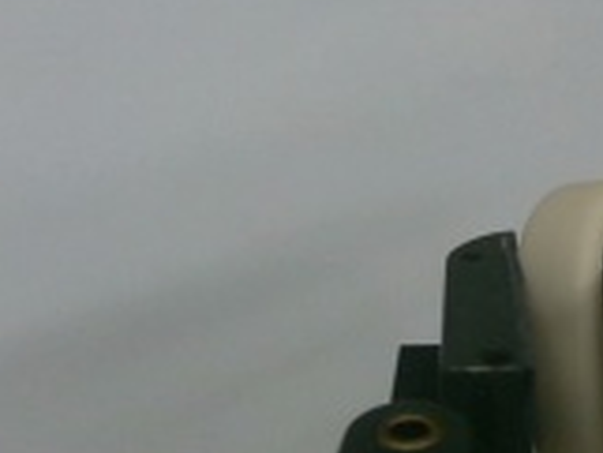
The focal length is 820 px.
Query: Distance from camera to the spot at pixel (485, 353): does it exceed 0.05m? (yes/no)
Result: yes
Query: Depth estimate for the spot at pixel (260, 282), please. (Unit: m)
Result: It's 0.342m away.
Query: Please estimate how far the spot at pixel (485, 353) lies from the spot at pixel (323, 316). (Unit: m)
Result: About 0.248m.
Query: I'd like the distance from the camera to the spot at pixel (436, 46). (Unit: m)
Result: Maybe 0.413m.
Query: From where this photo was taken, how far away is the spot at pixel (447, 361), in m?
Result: Roughly 0.078m from the viewpoint.
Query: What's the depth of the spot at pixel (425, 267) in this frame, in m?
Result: Approximately 0.326m.
